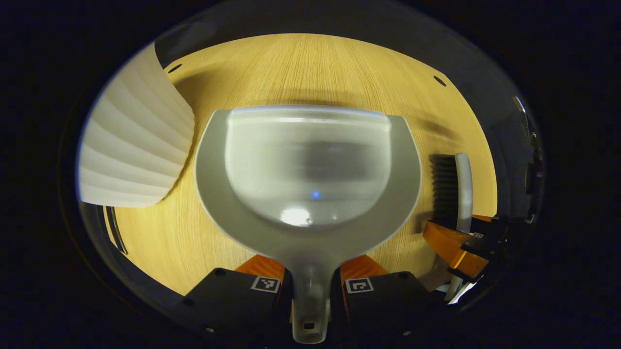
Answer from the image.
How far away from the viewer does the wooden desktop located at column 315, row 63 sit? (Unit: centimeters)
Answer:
21.3 cm.
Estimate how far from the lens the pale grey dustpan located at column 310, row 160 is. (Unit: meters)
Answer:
0.149 m.
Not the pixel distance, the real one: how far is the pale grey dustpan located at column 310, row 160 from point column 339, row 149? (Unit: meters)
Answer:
0.032 m.
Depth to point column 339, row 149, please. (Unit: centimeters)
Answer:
15.0 cm.
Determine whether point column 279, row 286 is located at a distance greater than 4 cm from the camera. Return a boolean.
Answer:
True
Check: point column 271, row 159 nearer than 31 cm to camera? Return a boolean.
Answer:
True
